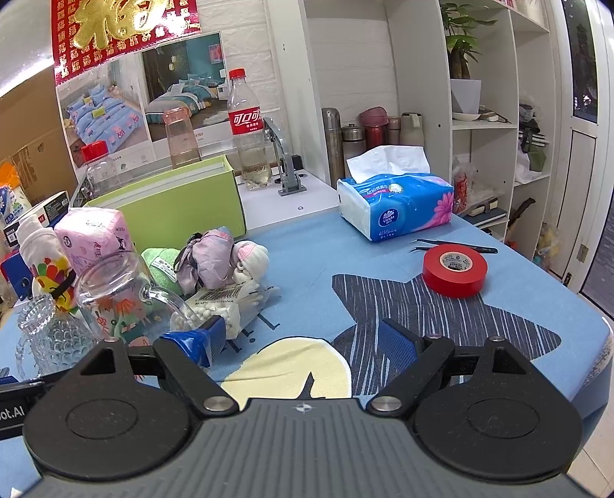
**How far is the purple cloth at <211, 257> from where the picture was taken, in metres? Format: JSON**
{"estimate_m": 0.255}

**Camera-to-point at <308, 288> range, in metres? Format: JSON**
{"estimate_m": 0.292}

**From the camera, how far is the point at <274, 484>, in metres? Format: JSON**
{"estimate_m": 0.035}

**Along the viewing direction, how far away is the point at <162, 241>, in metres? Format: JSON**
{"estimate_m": 0.343}

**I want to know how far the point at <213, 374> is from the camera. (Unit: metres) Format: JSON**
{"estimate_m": 0.211}

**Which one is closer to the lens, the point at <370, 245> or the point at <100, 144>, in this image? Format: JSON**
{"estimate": "point at <370, 245>"}

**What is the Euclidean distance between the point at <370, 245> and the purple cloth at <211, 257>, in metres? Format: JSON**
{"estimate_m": 0.189}

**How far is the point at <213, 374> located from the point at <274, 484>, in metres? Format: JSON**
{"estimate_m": 0.200}

